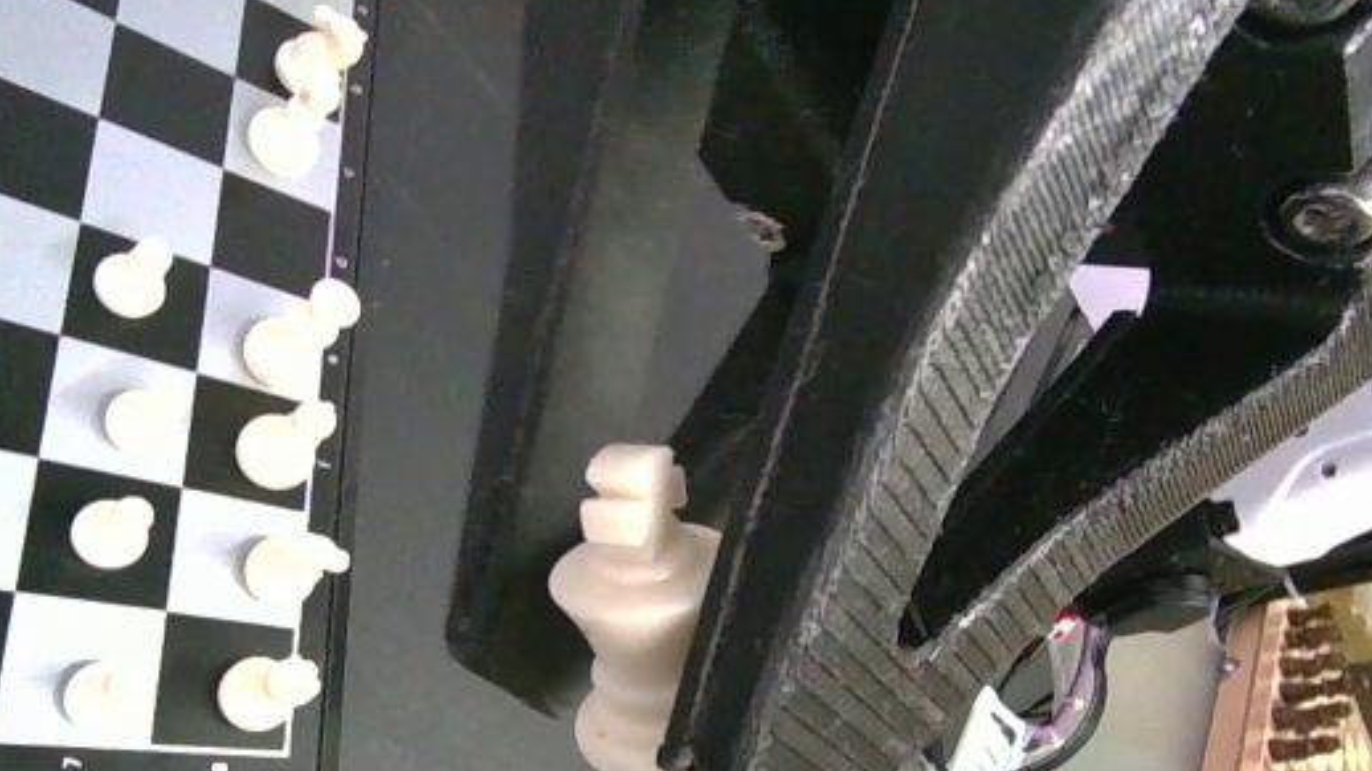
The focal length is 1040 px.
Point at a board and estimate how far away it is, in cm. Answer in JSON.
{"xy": [67, 43], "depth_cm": 26.4}
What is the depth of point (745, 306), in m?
0.47
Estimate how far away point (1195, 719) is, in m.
0.70
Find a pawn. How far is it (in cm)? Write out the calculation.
Location: (131, 276)
Endpoints: (100, 299), (169, 267)
Span in pixels = sqrt((169 - 100)**2 + (299 - 267)**2) = 76 px
Real span ~ 1.9 cm
Distance = focal length * real span / span in pixels = 1040 * 1.9 / 76 = 26.0 cm
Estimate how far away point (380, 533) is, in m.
0.31
